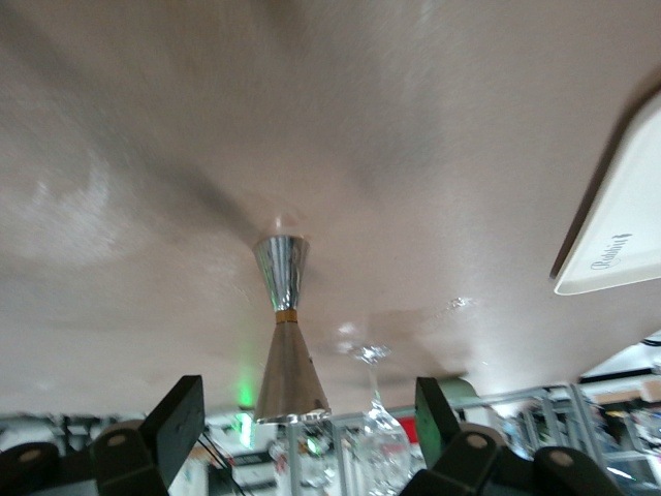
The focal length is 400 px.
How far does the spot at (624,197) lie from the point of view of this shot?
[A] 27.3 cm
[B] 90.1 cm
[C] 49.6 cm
A
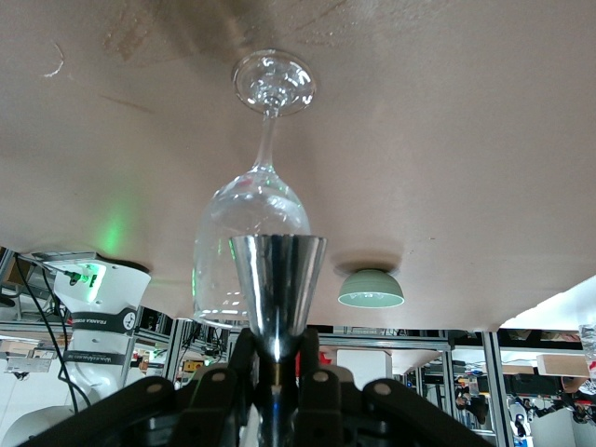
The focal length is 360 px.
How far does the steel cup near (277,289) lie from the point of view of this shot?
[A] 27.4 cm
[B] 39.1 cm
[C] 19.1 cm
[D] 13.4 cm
D
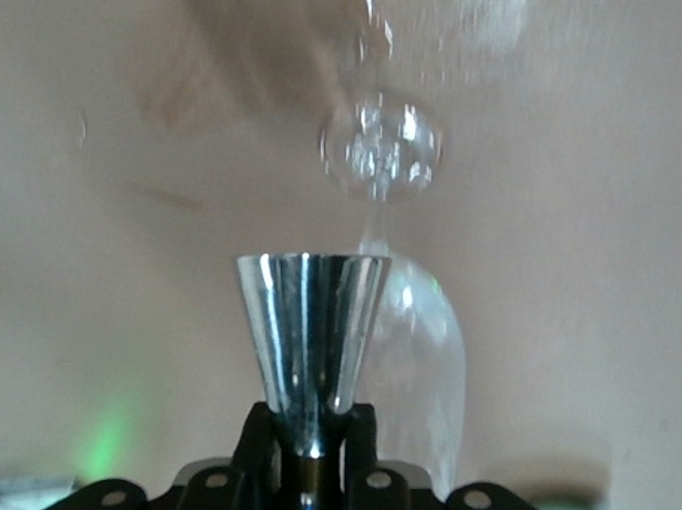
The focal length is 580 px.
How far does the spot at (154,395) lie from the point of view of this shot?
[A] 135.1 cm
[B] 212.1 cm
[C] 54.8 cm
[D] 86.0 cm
C
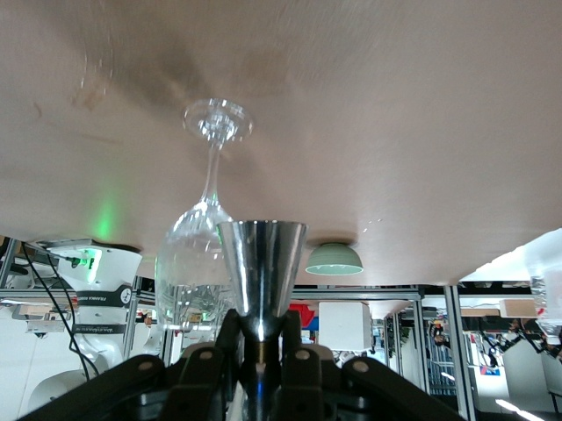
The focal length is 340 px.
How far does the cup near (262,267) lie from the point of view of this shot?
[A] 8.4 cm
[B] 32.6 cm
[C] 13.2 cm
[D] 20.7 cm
C
